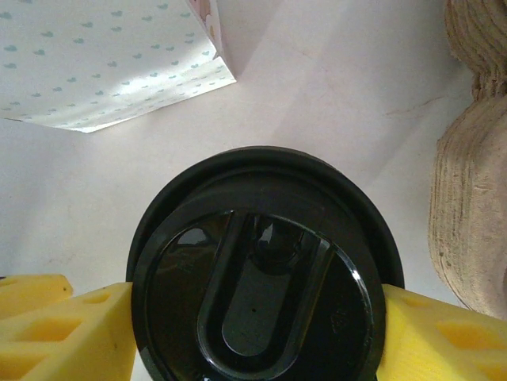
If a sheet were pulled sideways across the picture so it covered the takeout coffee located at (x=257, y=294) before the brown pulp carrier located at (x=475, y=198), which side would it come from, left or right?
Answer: left
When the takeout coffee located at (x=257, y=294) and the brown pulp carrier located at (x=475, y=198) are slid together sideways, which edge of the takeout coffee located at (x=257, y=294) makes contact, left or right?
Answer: right
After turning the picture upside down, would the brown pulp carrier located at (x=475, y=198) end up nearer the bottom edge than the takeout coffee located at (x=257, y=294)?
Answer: yes
